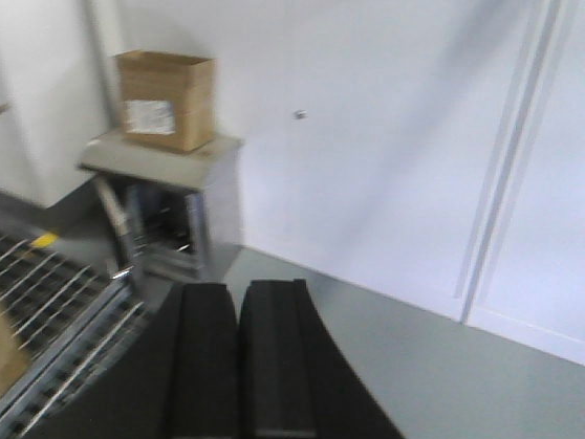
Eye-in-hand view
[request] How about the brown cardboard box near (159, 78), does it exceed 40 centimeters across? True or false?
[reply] False
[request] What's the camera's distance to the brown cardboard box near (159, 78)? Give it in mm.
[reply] 1263 millimeters, roughly.
